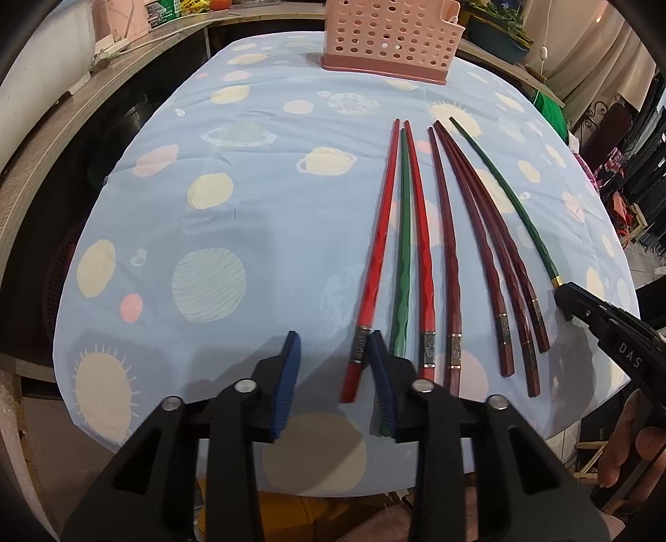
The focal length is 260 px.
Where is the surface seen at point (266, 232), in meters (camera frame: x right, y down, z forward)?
(-0.041, -0.023, 0.151)

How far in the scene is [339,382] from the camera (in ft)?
0.393

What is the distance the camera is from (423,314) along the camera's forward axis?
13.6 cm

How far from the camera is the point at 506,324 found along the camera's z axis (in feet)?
0.441

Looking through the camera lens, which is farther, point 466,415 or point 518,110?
point 518,110

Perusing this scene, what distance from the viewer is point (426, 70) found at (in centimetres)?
26.2

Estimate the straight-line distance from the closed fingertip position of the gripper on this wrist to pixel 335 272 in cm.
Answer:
3.7

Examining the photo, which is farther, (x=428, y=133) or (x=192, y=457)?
(x=428, y=133)

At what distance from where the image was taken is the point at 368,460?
4.06 inches

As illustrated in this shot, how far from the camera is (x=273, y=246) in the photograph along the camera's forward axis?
0.147m

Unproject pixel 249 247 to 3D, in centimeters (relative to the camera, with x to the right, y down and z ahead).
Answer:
(-5.0, -1.4, 14.6)

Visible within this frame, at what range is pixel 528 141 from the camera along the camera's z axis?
24.6 centimetres

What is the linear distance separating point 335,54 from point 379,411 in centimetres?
37.5

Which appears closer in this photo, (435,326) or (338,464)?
(338,464)

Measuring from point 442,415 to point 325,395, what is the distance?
69 mm

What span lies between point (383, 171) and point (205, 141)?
0.507ft

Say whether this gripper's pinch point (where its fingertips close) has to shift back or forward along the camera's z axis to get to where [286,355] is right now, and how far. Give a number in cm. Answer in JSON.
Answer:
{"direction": "back", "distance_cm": 3.5}

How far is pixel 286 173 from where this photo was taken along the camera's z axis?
0.564 feet

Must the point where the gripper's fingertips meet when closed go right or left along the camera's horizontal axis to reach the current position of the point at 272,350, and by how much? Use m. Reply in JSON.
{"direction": "left", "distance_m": 0.031}

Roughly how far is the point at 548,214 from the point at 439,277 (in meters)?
0.171

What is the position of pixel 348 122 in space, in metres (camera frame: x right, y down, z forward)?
(0.013, -0.134, 0.205)

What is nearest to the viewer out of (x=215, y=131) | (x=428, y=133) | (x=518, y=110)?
(x=215, y=131)

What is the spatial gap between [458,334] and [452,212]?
0.090 m

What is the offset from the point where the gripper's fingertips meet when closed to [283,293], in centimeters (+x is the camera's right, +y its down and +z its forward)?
(-2.7, -2.2, 0.6)

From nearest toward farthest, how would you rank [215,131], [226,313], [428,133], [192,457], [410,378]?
[192,457]
[410,378]
[226,313]
[215,131]
[428,133]

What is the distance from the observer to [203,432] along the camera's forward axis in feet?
0.199

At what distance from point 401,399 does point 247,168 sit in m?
0.175
